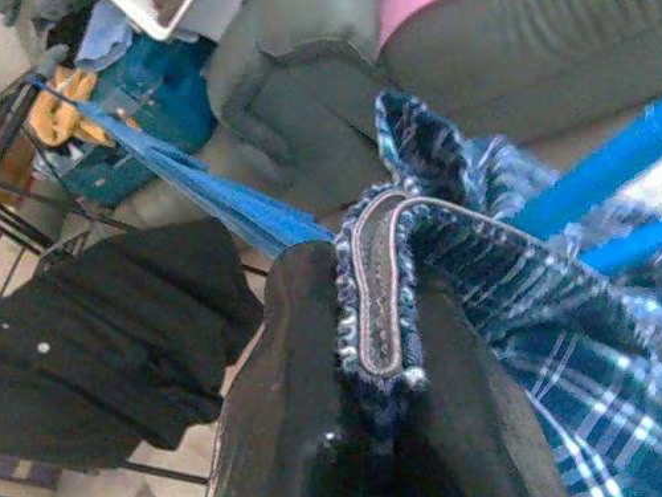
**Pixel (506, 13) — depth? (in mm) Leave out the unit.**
738

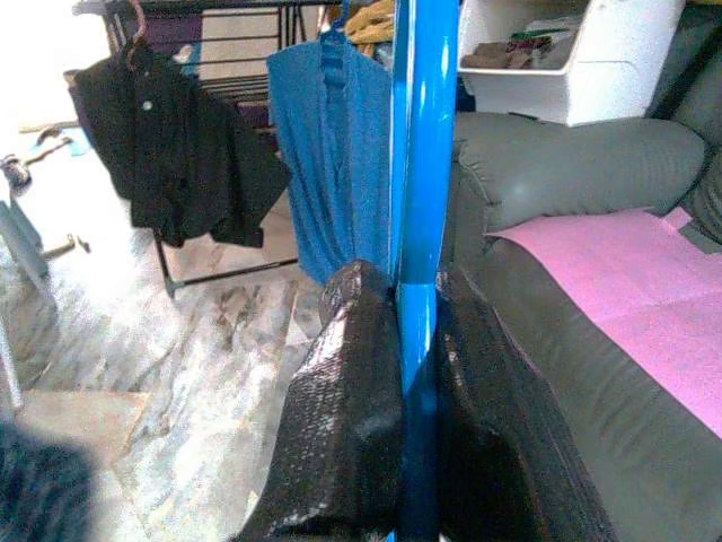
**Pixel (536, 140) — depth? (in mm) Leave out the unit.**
886

